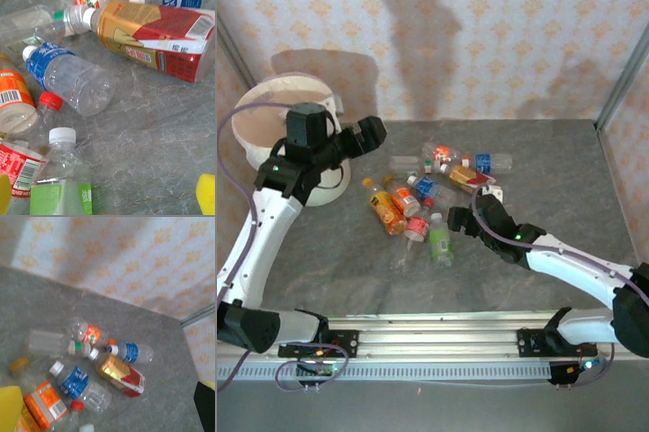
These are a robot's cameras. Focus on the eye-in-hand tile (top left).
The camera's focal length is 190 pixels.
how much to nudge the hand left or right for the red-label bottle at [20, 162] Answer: Left: 3.6 inches
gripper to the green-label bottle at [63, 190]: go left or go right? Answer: Left
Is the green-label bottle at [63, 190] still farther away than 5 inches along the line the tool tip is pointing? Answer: No
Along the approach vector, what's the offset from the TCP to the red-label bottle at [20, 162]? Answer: 3.6 inches
